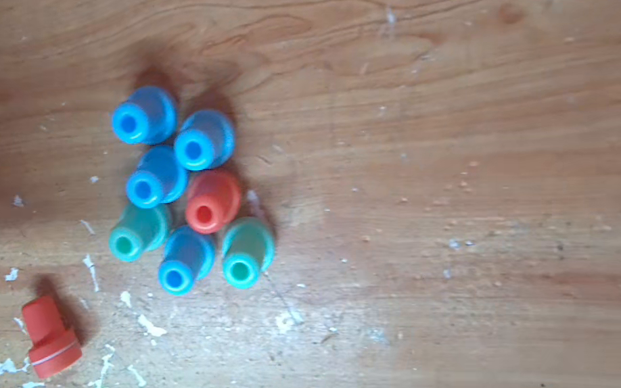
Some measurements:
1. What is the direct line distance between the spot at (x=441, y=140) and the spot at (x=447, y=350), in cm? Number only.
10
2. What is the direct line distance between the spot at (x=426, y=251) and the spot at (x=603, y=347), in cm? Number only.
9
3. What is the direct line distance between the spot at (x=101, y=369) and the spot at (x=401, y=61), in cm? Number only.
23
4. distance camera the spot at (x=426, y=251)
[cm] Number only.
23
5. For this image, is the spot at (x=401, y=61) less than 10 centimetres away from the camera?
No.
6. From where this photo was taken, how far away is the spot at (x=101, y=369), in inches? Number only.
10
